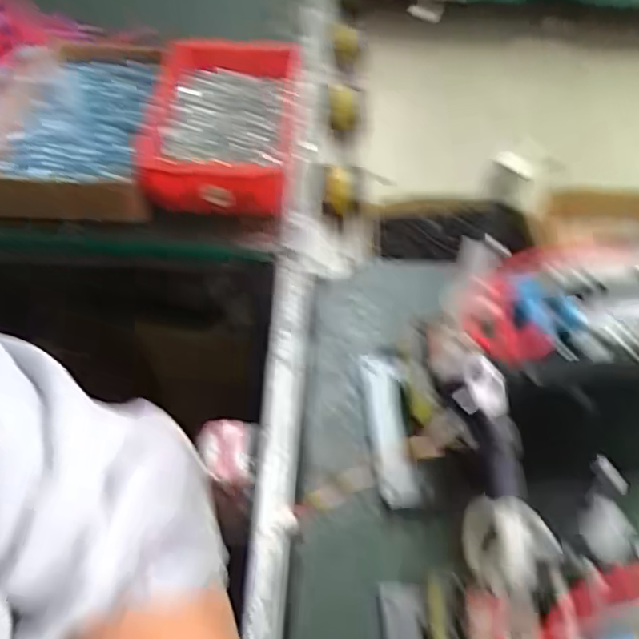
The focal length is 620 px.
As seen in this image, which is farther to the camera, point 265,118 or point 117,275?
point 117,275

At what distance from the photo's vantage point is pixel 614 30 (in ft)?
2.996

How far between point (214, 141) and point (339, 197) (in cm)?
13.9

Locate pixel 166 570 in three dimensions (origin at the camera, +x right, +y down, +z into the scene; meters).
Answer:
(-0.069, 0.113, 0.279)

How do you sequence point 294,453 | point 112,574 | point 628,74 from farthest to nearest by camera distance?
point 628,74
point 294,453
point 112,574

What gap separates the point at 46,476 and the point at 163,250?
0.336 metres

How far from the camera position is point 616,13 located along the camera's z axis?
0.901 meters

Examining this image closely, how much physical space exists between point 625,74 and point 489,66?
207 millimetres

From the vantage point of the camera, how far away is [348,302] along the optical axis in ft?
1.717

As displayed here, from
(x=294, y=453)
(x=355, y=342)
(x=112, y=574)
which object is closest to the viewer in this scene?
(x=112, y=574)

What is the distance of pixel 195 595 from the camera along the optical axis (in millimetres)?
283

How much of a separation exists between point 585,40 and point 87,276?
0.847 m

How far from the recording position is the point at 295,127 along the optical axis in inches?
25.59

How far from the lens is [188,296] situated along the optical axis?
99.6 centimetres

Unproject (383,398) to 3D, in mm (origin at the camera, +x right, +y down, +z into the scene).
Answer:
(47, 58, 457)

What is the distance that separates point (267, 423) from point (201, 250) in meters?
0.194

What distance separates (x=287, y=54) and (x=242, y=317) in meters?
0.459

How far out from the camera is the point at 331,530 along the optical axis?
39.8 cm

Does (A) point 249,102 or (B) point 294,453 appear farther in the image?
(A) point 249,102

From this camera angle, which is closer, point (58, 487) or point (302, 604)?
point (58, 487)

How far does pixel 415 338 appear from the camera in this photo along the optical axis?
41.2 cm

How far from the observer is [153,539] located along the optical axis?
0.282 m

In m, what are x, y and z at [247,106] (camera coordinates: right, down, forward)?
(-0.074, -0.217, 0.629)
